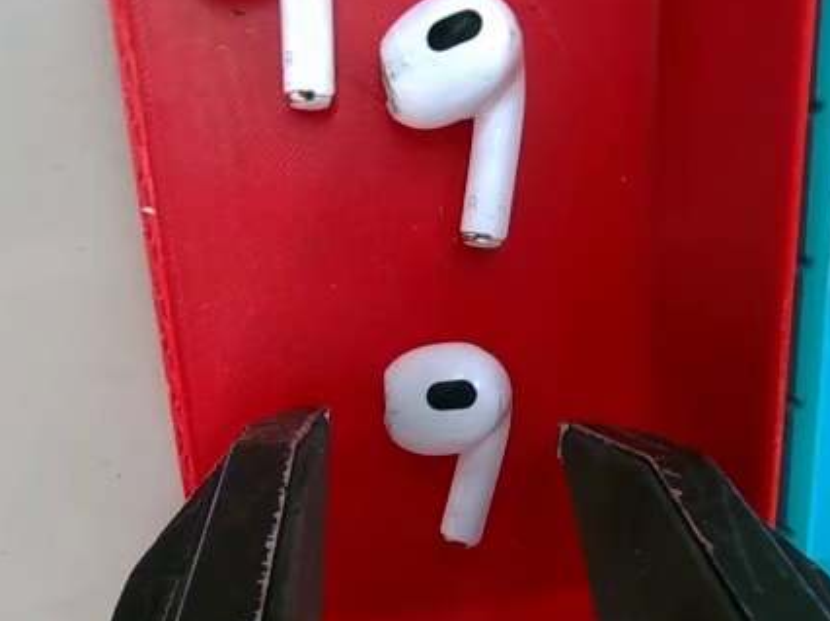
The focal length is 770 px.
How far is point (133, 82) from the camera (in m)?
0.098
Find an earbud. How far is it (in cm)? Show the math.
Location: (451, 53)
Opposite edges: (399, 120), (522, 114)
Size in the image = sqrt((522 - 399)**2 + (120 - 114)**2) = 123 px
Actual size ~ 1.7 cm
Distance from the camera = focal length * actual size / size in the image = 770 * 1.7 / 123 = 10.6 cm
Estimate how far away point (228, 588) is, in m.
0.064
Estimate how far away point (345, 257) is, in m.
0.110
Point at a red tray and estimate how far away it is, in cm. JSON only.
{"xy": [632, 300], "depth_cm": 11.7}
